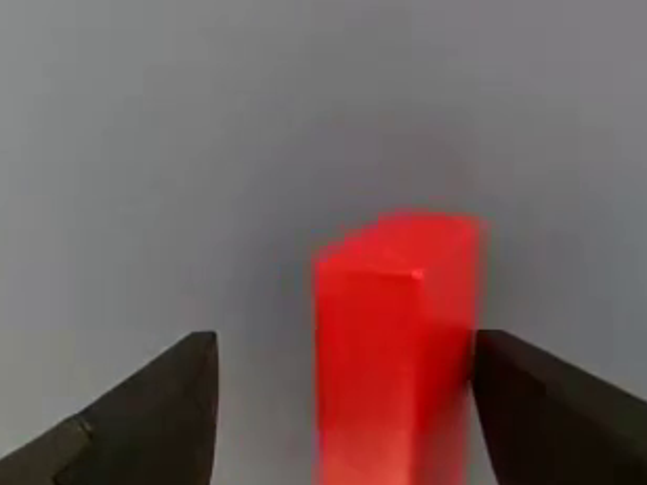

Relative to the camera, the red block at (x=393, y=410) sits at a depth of 0.092 m.
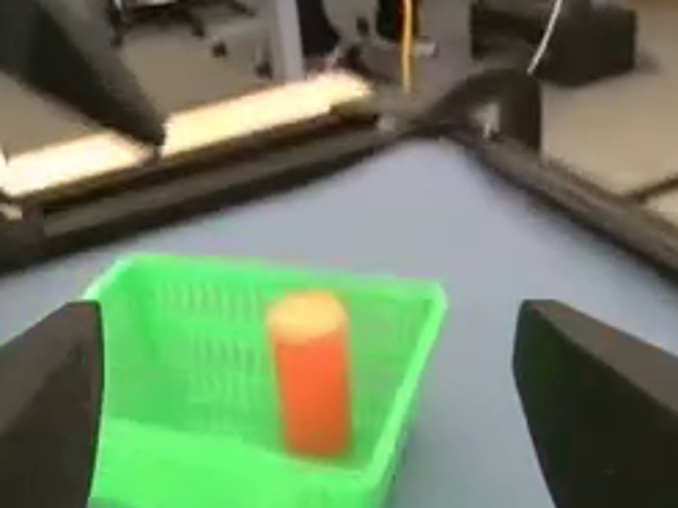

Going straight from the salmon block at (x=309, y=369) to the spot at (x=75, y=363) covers 0.262 m.
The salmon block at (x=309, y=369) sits 0.347 m from the camera.
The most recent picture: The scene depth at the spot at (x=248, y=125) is 0.641 m.
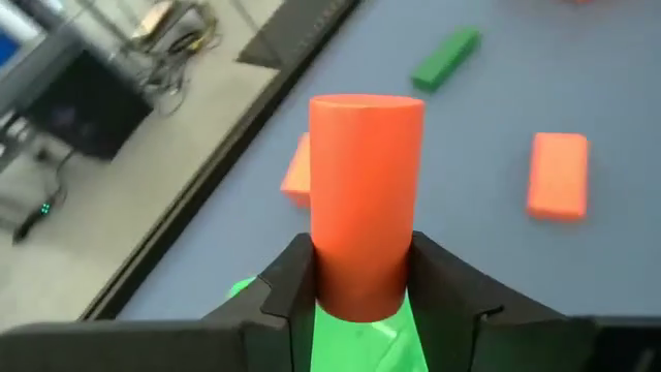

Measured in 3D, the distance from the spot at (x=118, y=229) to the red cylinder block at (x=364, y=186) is 1.994 m.
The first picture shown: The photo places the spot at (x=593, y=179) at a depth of 0.108 m.
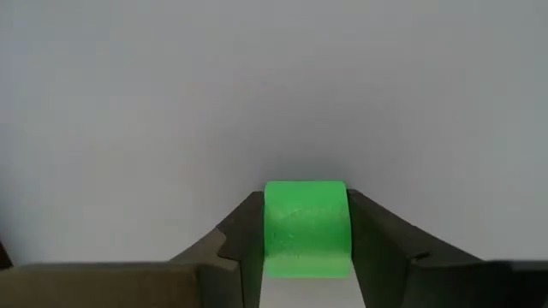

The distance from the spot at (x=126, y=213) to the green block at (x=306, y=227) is 0.090 m.
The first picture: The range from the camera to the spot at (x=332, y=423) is 0.095 m.
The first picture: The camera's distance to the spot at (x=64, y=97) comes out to 0.102 m.
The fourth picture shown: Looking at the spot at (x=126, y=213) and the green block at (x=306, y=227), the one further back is the spot at (x=126, y=213).
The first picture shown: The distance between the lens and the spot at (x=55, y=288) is 0.111 m.
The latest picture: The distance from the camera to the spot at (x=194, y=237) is 0.133 m.
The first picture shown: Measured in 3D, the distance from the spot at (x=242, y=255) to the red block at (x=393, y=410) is 0.035 m.
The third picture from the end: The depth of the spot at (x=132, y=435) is 0.304 m.
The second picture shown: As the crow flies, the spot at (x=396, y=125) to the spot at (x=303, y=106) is 0.090 m.
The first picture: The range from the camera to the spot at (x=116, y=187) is 0.106 m.
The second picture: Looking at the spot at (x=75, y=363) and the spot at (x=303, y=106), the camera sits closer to the spot at (x=75, y=363).
